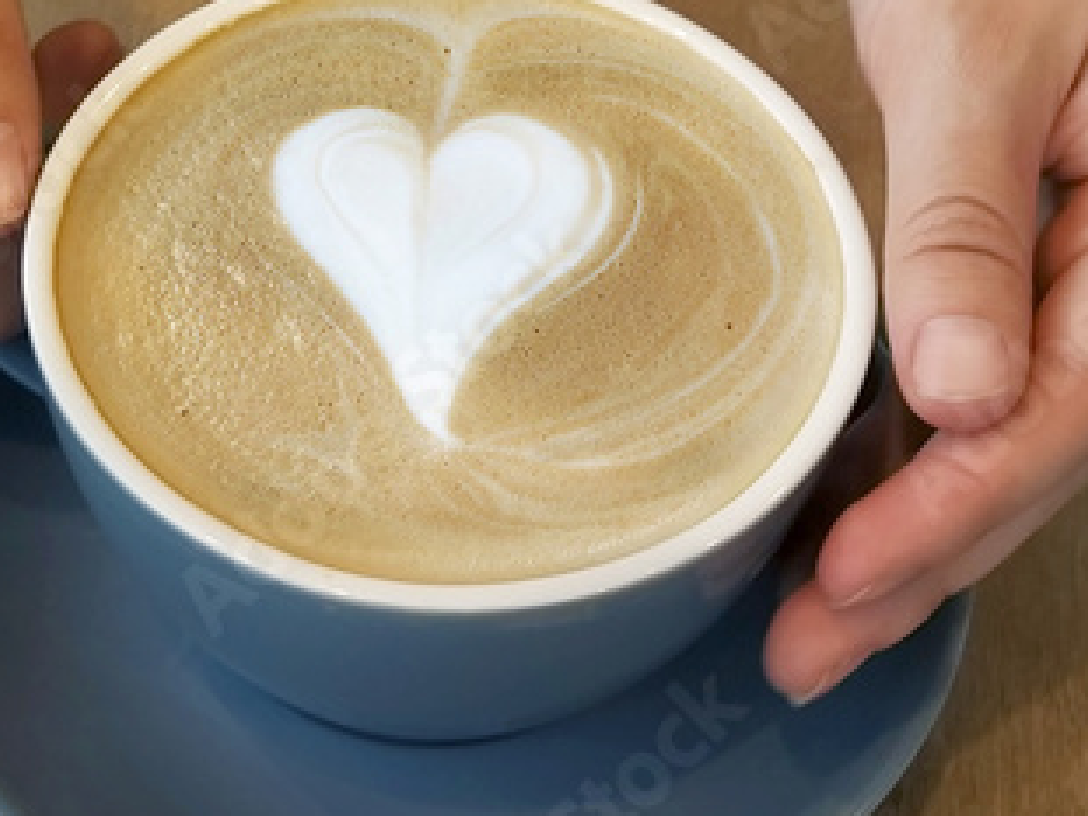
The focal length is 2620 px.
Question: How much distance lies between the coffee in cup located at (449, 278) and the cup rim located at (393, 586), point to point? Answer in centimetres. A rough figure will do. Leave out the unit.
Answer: 5

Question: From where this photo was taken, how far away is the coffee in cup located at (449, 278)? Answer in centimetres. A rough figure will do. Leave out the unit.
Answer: 34

